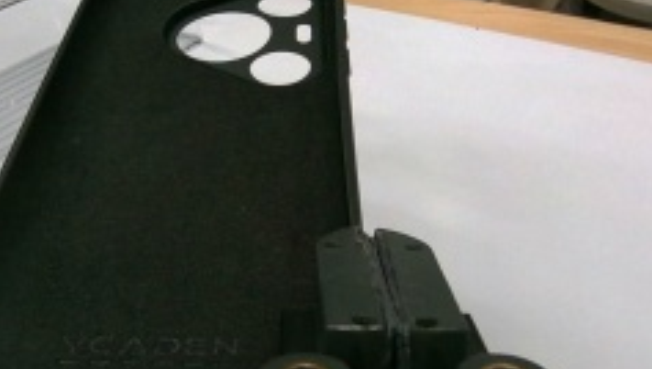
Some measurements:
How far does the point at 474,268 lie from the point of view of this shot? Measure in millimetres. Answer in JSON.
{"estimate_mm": 239}
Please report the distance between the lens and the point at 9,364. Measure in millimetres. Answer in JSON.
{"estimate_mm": 90}
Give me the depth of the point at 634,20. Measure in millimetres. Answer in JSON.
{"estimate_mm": 1771}
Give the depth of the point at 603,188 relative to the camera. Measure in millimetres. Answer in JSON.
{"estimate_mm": 273}
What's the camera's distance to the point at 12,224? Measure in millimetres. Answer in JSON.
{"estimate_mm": 111}
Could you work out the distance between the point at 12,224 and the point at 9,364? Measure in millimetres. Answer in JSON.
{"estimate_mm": 31}
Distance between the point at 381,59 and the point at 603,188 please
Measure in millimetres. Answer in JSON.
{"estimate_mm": 167}
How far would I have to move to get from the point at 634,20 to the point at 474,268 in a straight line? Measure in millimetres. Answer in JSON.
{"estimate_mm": 1808}
